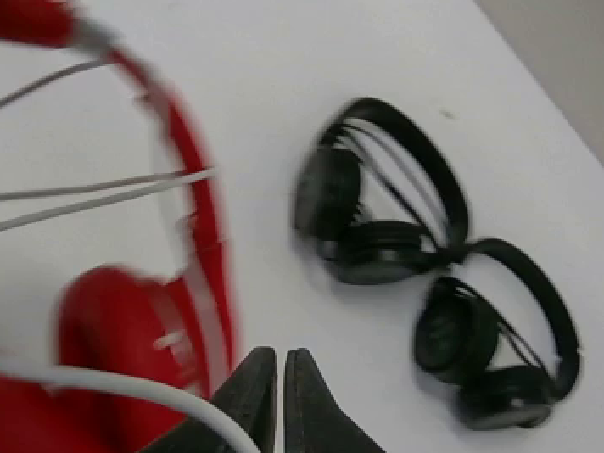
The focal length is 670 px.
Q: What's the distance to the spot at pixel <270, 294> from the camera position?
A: ~0.480m.
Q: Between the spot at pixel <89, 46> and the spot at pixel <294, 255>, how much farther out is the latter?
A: ~0.251m.
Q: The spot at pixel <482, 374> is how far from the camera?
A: ~0.479m.
